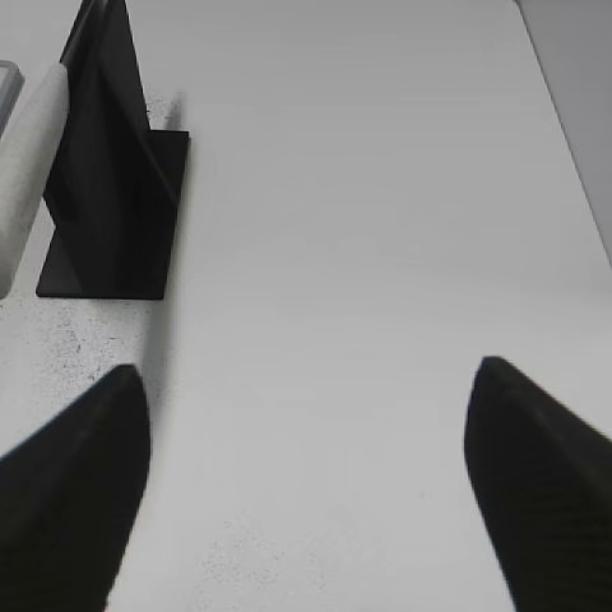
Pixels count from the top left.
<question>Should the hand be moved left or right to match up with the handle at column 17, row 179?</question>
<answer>I'd say left.</answer>
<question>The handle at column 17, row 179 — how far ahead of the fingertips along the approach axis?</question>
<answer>15.7 centimetres or so.</answer>
